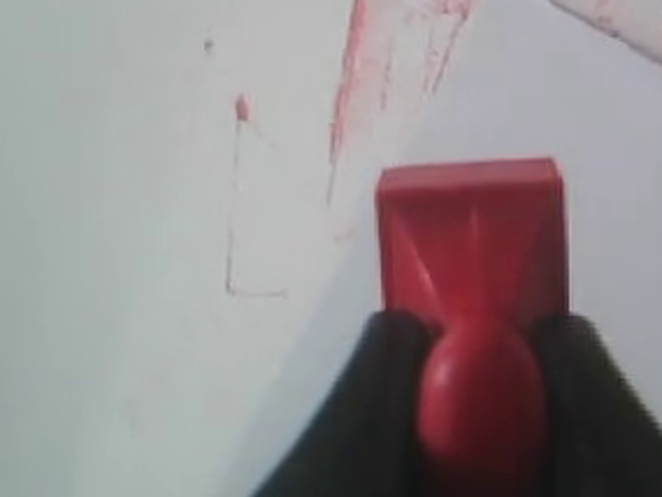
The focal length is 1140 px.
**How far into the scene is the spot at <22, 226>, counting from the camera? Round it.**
27cm

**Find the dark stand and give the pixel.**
not in this picture

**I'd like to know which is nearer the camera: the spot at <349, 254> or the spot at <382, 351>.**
the spot at <382, 351>

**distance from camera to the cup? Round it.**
not in frame

